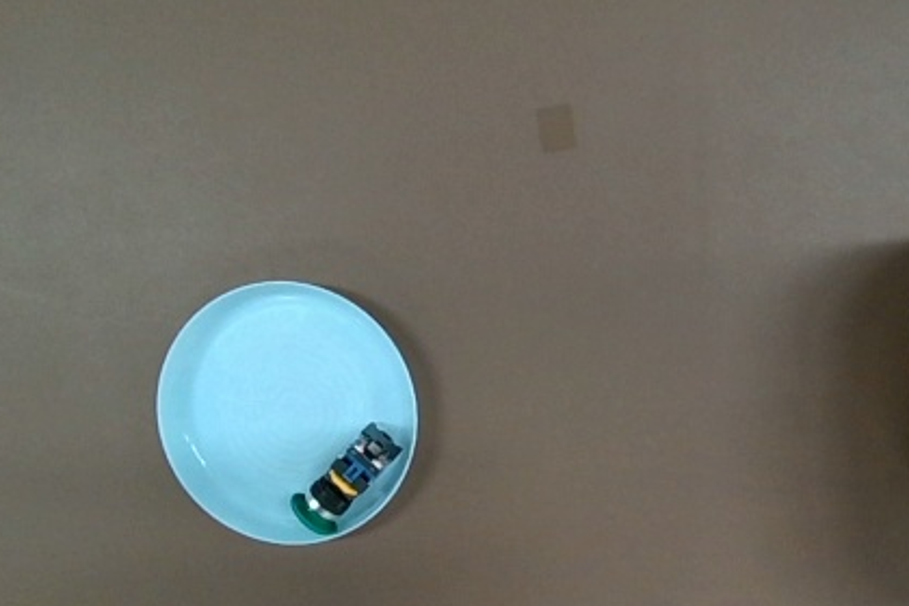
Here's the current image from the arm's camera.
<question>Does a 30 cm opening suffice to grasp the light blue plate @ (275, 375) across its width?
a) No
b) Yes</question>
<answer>b</answer>
